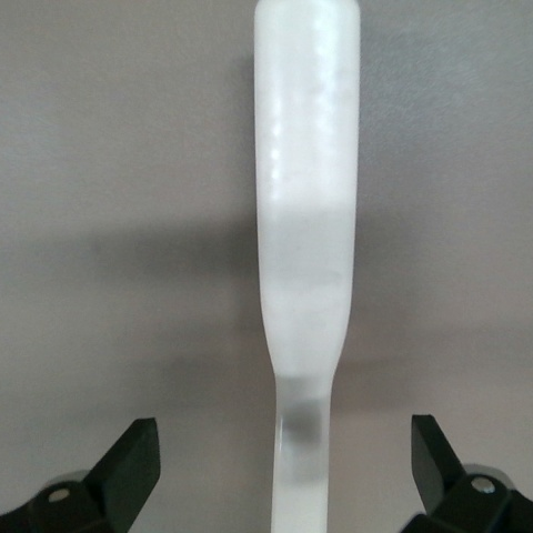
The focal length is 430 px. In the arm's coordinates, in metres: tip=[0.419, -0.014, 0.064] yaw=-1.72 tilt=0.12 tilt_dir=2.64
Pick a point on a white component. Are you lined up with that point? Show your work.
White component: at (307, 39)
Where the gripper would land: (288, 405)
Offset right in the picture ≈ 0.010 m
Offset up in the picture ≈ 0.137 m
Picture right, in the arm's axes = (cos(yaw), sin(yaw)) = (cos(-1.72), sin(-1.72)) = (-0.149, -0.989)
Picture up, in the arm's axes = (-sin(yaw), cos(yaw)) = (0.989, -0.149)
Move = offset right × picture right + offset up × picture up = 0.010 × (-0.149, -0.989) + 0.137 × (0.989, -0.149) = (0.134, -0.030) m
Goal = tip + move = (0.419, -0.014) + (0.134, -0.030) = (0.553, -0.044) m
Length of the move = √(0.134² + (-0.030)²) = 0.137 m
Lined up (within 0.02 m)? 0.137 ≥ 0.02, so no
